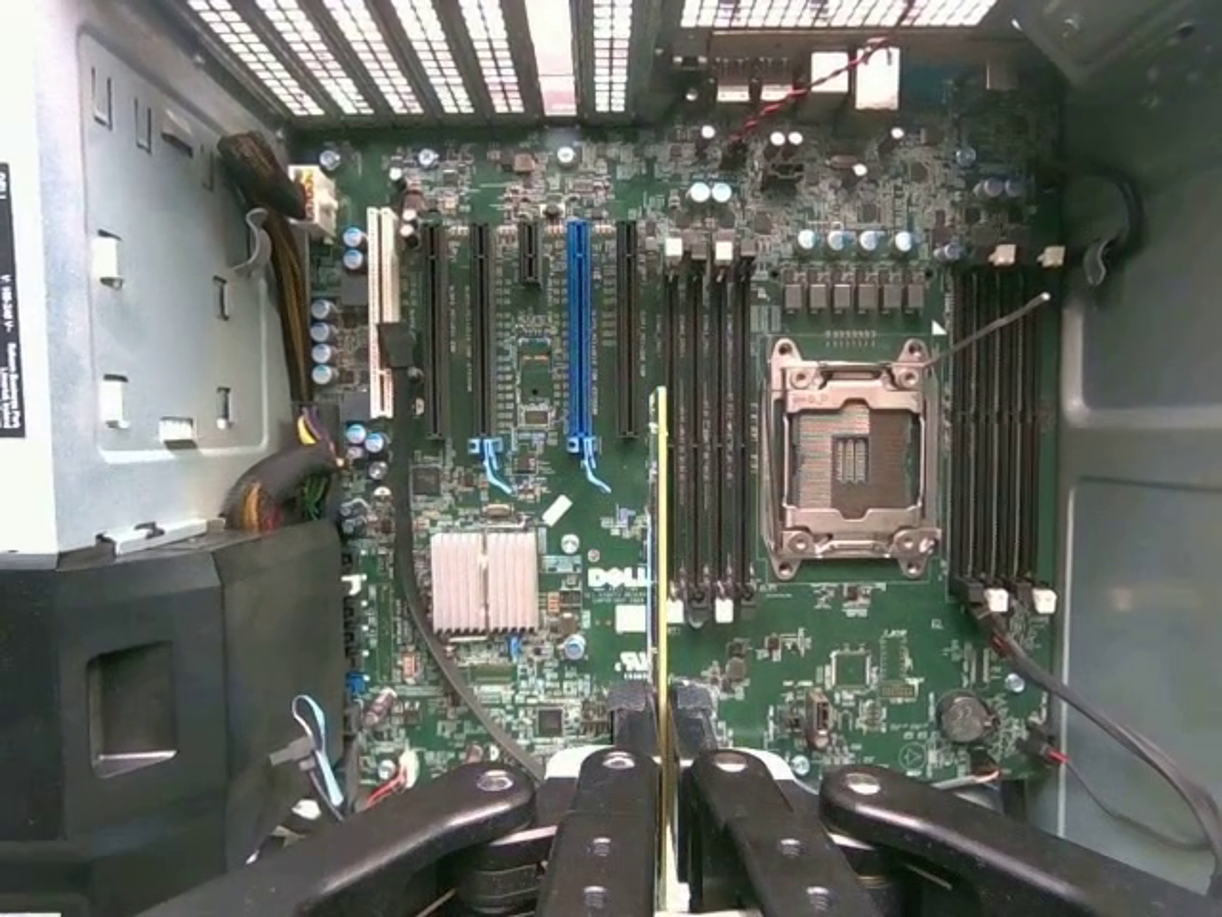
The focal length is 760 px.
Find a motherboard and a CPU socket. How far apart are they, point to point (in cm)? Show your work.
Motherboard: at (697, 430), depth ≈ 32.3 cm
CPU socket: at (850, 428), depth ≈ 32.3 cm
Difference across the image ≈ 6.6 cm
Depth difference = 32.3 - 32.3 = 0.0 cm
Total distance = sqrt(difference across the image^2 + depth difference^2) = sqrt(6.6^2 + 0.0^2) = 6.6 cm
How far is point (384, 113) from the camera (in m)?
0.305
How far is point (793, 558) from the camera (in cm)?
32.4
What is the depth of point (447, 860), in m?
0.091
